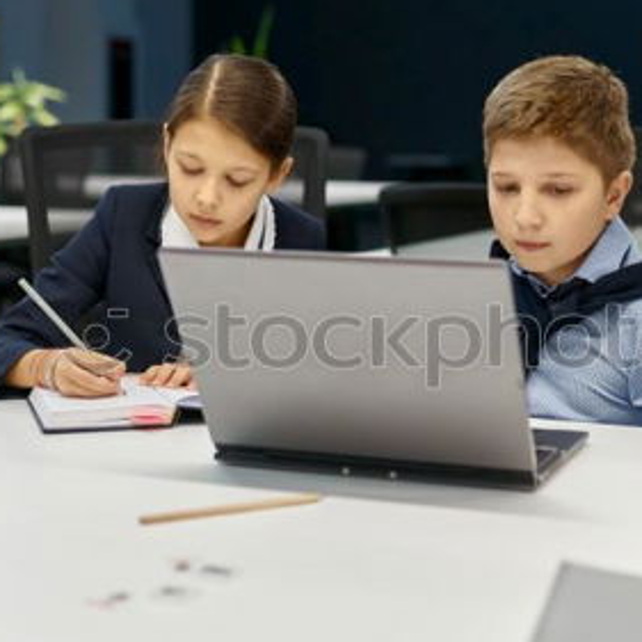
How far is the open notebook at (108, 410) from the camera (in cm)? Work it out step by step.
Endpoints: (30, 409), (199, 400)
Physical span ≈ 16.9 cm
Span in pixels = √((199 − 30)² + (409 − 400)²) = 169 px
Focal length ≈ 1360 px
Depth = focal length × physical span ÷ span in pixels = 1360 × 16.9 ÷ 169 = 136.0 cm
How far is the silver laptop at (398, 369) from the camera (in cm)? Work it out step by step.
Endpoints: (202, 409), (583, 431)
Physical span ≈ 30.9 cm
Span in pixels = √((583 − 202)² + (431 − 409)²) = 382 px
Depth = focal length × physical span ÷ span in pixels = 1360 × 30.9 ÷ 382 = 110.0 cm
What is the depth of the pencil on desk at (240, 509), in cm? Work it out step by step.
Endpoints: (137, 522), (319, 497)
Physical span ≈ 14.2 cm
Span in pixels = √((319 − 137)² + (522 − 497)²) = 184 px
Depth = focal length × physical span ÷ span in pixels = 1360 × 14.2 ÷ 184 = 105.0 cm
